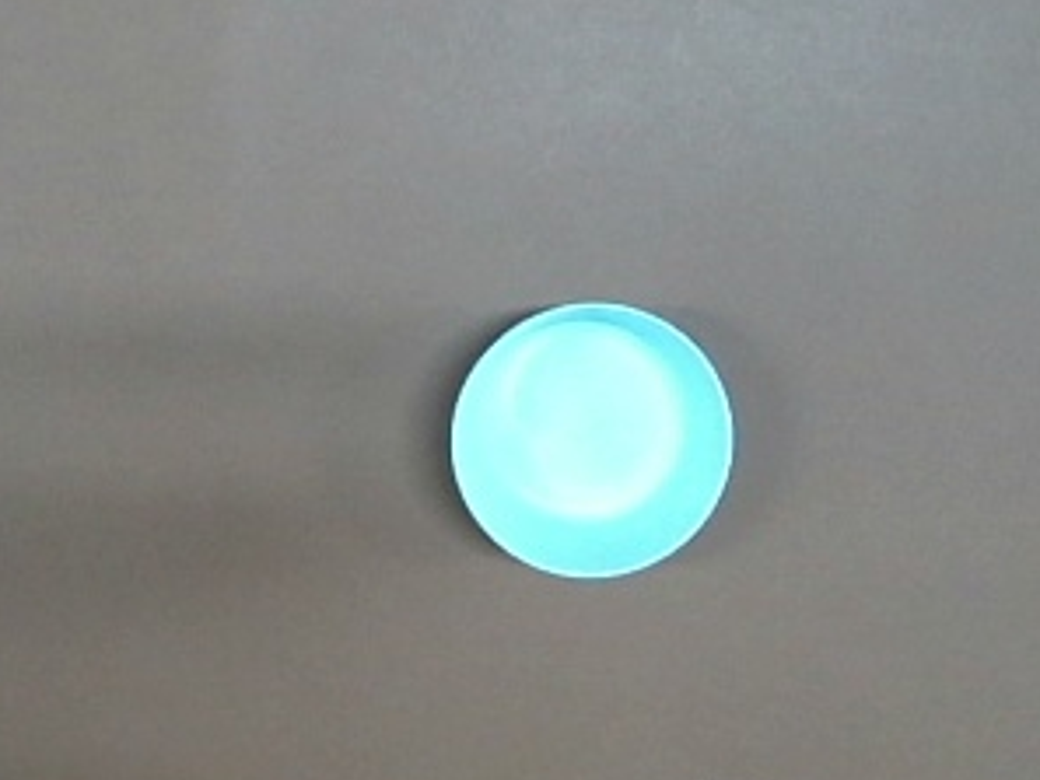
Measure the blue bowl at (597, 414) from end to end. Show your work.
True size ≈ 12.1 cm
Endpoints: (453, 440), (730, 440)
Size in pixels = 730 - 453 = 277 px
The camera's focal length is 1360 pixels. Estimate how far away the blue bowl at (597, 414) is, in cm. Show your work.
Depth = focal length × true size / size in pixels = 1360 × 12.1 / 277 = 59.4 cm
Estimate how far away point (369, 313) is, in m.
0.63
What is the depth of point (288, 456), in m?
0.64
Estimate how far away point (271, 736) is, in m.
0.65
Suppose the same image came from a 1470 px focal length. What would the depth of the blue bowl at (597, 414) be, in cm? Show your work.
Depth = focal length × true size / size in pixels = 1470 × 12.1 / 277 = 64.2 cm
